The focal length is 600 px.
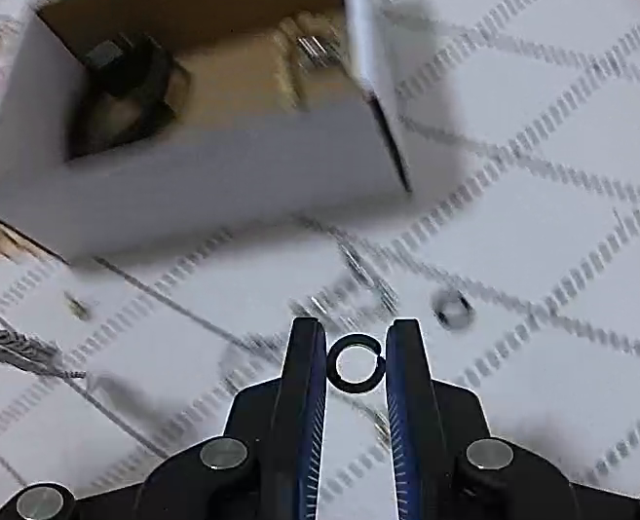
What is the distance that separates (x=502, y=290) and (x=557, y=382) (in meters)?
0.04

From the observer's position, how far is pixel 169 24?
28.8 cm

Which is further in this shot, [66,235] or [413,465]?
[66,235]

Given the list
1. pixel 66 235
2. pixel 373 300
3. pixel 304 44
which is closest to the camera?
pixel 373 300

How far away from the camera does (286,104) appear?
0.881 feet

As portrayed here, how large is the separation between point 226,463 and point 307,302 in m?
0.15

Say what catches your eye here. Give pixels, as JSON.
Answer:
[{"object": "dark ring", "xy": [355, 365]}]

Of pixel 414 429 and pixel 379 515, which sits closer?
pixel 414 429

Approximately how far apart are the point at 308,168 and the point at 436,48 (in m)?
0.10

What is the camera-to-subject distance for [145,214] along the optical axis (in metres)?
0.24

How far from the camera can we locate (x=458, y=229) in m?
0.23

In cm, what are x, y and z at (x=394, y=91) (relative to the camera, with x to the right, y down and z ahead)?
(3.0, -6.8, 23.7)

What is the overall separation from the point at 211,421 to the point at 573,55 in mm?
217

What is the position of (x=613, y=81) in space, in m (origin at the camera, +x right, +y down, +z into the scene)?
(0.125, -0.074, 0.227)

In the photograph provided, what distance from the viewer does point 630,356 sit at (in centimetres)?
18.9

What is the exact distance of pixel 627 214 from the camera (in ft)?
0.68

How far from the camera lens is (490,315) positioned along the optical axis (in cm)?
21.2

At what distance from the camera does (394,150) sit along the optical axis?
0.21m
